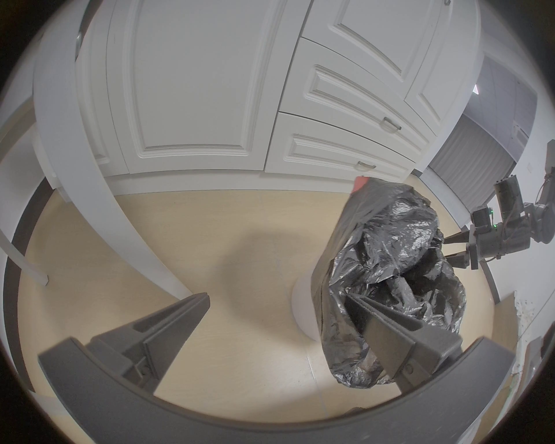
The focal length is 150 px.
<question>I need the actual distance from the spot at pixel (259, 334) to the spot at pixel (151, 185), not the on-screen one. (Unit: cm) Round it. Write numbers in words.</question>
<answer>fifty centimetres</answer>
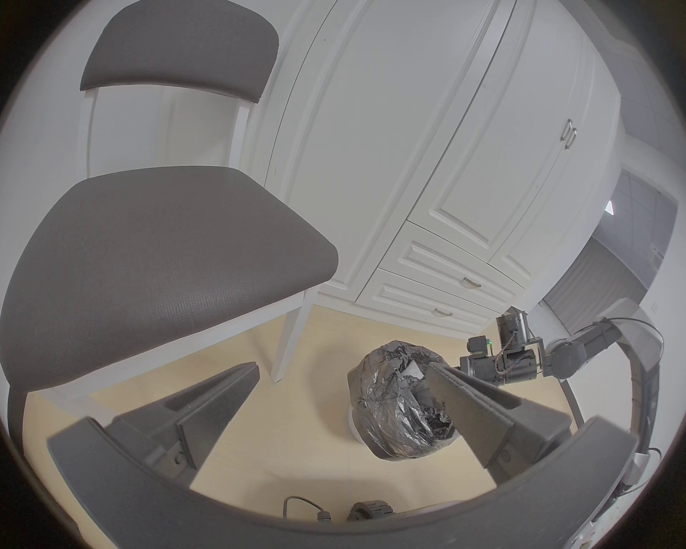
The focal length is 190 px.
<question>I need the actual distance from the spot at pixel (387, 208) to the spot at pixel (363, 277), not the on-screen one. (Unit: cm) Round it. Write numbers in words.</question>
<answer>twenty-five centimetres</answer>
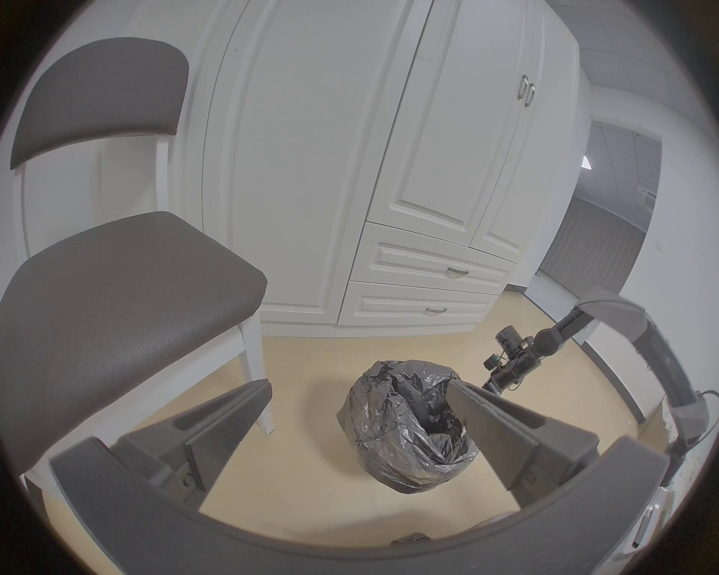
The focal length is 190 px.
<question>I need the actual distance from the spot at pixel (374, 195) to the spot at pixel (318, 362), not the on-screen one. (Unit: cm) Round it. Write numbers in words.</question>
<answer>fifty-three centimetres</answer>
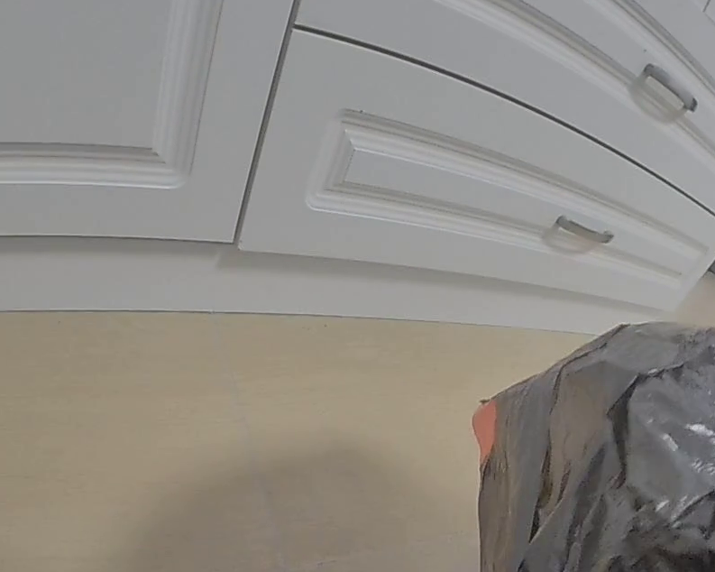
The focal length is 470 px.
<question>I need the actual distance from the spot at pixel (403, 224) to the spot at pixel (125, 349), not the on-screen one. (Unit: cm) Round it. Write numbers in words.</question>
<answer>twenty-eight centimetres</answer>
